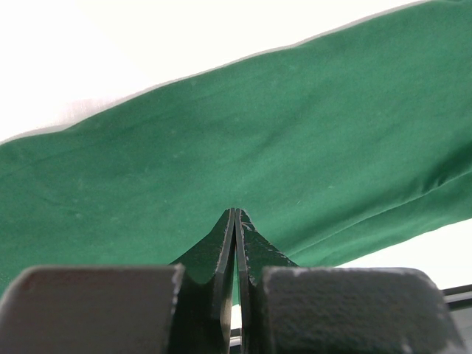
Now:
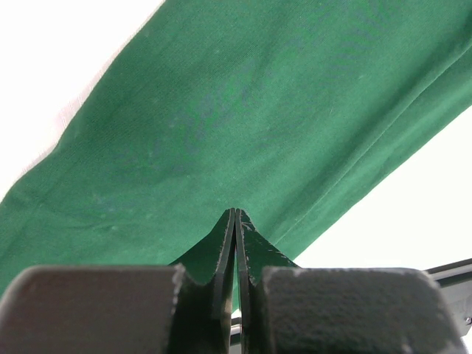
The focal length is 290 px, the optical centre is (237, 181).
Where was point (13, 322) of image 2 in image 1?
on the gripper
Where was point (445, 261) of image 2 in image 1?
[451, 285]
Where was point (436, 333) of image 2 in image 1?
on the gripper
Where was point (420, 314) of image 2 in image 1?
on the gripper
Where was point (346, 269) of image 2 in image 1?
on the gripper
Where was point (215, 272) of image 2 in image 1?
on the gripper
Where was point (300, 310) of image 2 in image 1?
on the gripper
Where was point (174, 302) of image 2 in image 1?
on the gripper
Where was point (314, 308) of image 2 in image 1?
on the gripper
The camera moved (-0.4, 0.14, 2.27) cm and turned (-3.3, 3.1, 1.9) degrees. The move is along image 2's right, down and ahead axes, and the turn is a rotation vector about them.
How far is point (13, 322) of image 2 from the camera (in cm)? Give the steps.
In image 1: it moves with the camera, so can't triangulate
Depth by eye ≈ 3.0 cm
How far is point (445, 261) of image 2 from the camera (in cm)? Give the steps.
In image 1: (451, 285)
Lens distortion: small
With the camera's turn undone = (451, 285) rotated by (3.3, -3.1, -1.9) degrees = (427, 257)
Parallax in x = 427 - 445 = -18 px
Pixels from centre = 427 - 237 = 190 px
Depth = (focal length × move right - pixels from centre × move ahead) / parallax = (290 × (-0.4) - 190 × 2.27) / (-18) = (-116 - 431.3) / (-18) = -547.3 / (-18) = 30.4 cm
